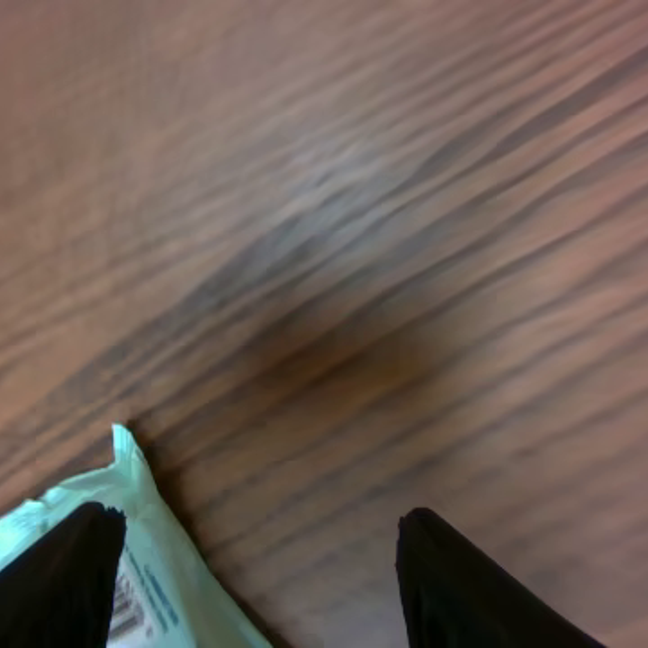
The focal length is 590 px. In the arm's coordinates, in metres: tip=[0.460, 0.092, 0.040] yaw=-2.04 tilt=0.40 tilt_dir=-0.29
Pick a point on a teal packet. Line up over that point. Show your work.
Teal packet: at (177, 611)
Where the gripper would land: (275, 462)
Offset right in the picture ≈ -0.023 m
Offset up in the picture ≈ -0.035 m
Picture right, in the arm's axes = (cos(yaw), sin(yaw)) = (cos(-2.04), sin(-2.04)) = (-0.452, -0.892)
Picture up, in the arm's axes = (-sin(yaw), cos(yaw)) = (0.892, -0.452)
Move = offset right × picture right + offset up × picture up = -0.023 × (-0.452, -0.892) + (-0.035) × (0.892, -0.452) = (-0.021, 0.036) m
Target = tip + move = (0.460, 0.092) + (-0.021, 0.036) = (0.439, 0.128) m
Distance to move = √((-0.021)² + 0.036²) = 0.042 m
Lined up already (within 0.02 m)? 0.042 ≥ 0.02, so no
